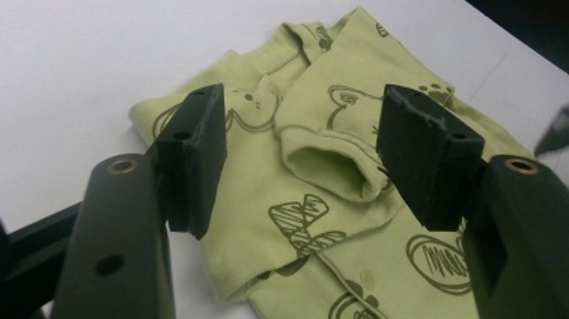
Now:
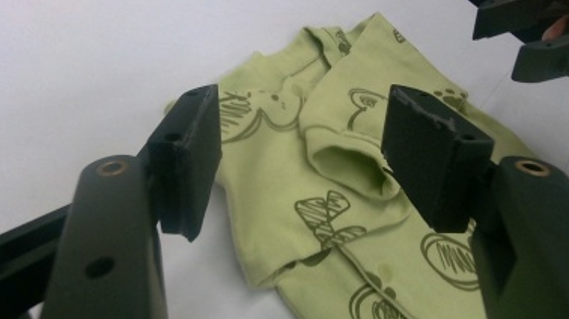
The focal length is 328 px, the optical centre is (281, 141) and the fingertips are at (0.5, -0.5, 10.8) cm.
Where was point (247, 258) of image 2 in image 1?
[214, 270]
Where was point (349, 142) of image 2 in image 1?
[327, 142]
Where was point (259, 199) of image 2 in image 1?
[230, 205]
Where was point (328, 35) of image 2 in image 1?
[308, 31]
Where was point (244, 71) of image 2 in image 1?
[217, 70]
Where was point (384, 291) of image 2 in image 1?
[366, 299]
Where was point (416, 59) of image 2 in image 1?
[400, 53]
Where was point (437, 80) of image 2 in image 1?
[422, 75]
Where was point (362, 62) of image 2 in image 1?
[343, 58]
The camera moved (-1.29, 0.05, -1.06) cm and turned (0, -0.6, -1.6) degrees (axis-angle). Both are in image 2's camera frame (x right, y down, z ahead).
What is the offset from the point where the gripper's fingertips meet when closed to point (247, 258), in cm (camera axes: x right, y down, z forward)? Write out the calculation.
Same point in image 1: (214, 270)
Lens distortion: small
Without the rotation = (214, 270) rotated by (0, 0.6, 1.6) degrees = (214, 268)
Parallax in x = 214 - 247 = -33 px
Pixels from centre = 214 - 281 = -67 px
Depth = (focal length × move right - pixels from centre × move ahead) / parallax = (328 × (-1.29) - (-67) × (-1.06)) / (-33) = (-423.12 - 71.02) / (-33) = -494.14 / (-33) = 15.0 cm
Right of the camera = (x - centre x) × depth / focal length = (247 - 281) × 15.0 / 328 = -1.6 cm
Down from the camera = (y - centre y) × depth / focal length = (258 - 141) × 15.0 / 328 = 5.4 cm
From the fingertips = (right, down, depth) - fingertips = (-1.6, 5.4, 15.0) - (0.5, -0.5, 10.8) = (-2.1, 5.9, 4.2) cm
Between the fingers? no
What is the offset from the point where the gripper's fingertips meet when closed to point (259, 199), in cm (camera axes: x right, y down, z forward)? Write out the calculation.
Same point in image 1: (230, 205)
Lens distortion: small
Without the rotation = (230, 205) rotated by (0, 0.6, 1.6) degrees = (232, 203)
Parallax in x = 232 - 259 = -27 px
Pixels from centre = 232 - 281 = -49 px
Depth = (focal length × move right - pixels from centre × move ahead) / parallax = (328 × (-1.29) - (-49) × (-1.06)) / (-27) = (-423.12 - 51.94) / (-27) = -475.06 / (-27) = 17.6 cm
Right of the camera = (x - centre x) × depth / focal length = (259 - 281) × 17.6 / 328 = -1.2 cm
Down from the camera = (y - centre y) × depth / focal length = (199 - 141) × 17.6 / 328 = 3.1 cm
From the fingertips = (right, down, depth) - fingertips = (-1.2, 3.1, 17.6) - (0.5, -0.5, 10.8) = (-1.7, 3.6, 6.8) cm
Between the fingers? no
